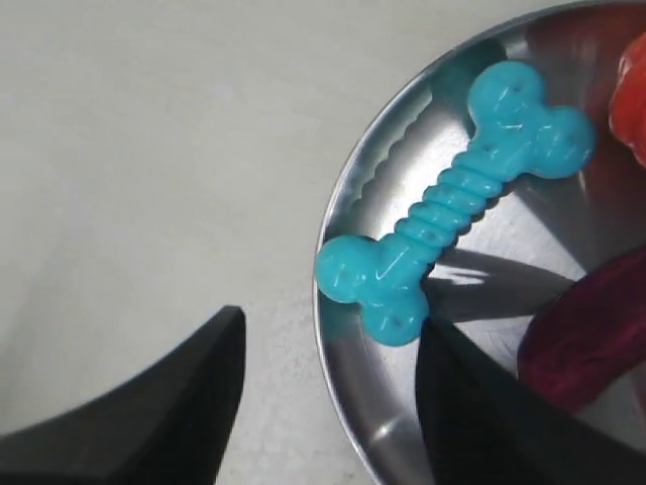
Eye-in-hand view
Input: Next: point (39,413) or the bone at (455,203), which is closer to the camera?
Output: The nearer one is the bone at (455,203).
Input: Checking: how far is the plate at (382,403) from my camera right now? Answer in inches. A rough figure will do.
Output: I'd estimate 9 inches.
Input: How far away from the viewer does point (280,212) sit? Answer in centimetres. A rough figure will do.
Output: Roughly 26 centimetres.
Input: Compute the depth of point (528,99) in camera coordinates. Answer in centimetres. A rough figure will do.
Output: Maybe 21 centimetres.
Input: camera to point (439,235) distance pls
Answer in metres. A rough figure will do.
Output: Its depth is about 0.21 metres.
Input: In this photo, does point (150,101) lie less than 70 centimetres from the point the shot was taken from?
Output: Yes.
